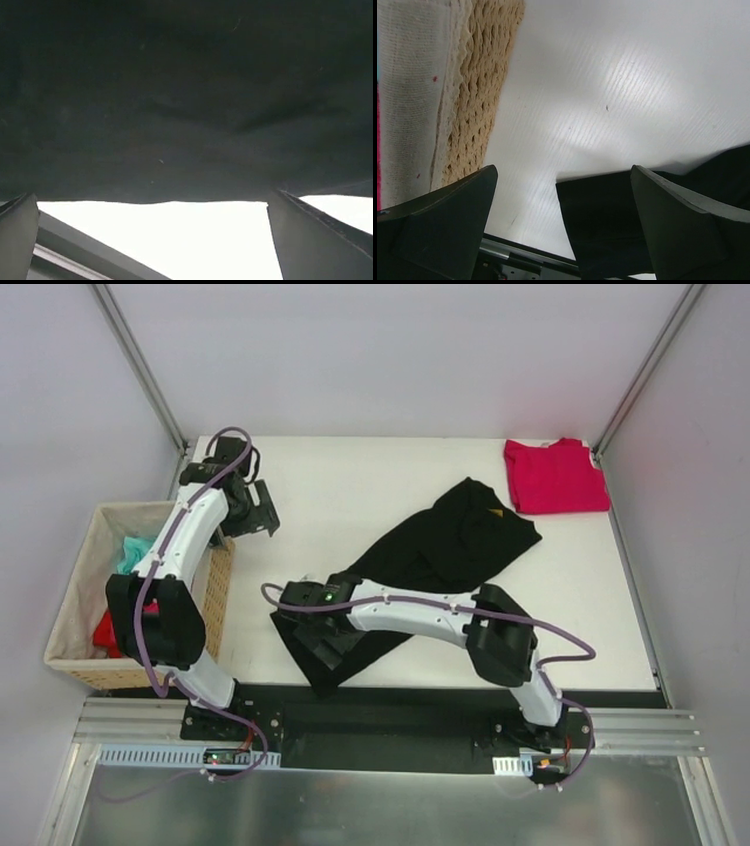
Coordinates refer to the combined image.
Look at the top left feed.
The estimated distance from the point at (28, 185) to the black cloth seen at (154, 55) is 85 millimetres.
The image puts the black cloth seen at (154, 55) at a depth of 163 millimetres.
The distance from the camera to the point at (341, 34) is 179 millimetres.
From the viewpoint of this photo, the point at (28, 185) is 184 millimetres away.
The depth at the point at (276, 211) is 144 millimetres.
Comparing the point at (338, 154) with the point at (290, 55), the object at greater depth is the point at (338, 154).
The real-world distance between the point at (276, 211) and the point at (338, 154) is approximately 95 millimetres.
